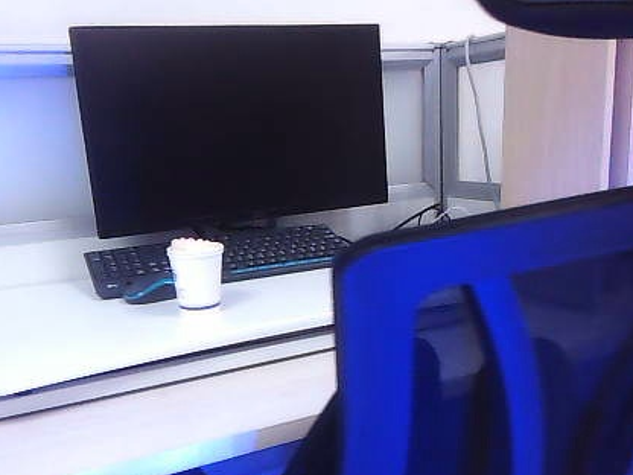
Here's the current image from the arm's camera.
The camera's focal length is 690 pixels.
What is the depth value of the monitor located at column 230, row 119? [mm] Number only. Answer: 1230
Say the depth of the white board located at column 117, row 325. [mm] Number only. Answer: 917
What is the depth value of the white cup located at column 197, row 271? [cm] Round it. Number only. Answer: 94
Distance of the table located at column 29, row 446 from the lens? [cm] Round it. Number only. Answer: 70
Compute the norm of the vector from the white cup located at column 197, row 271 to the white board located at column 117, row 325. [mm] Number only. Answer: 127
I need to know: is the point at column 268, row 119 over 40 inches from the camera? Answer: Yes
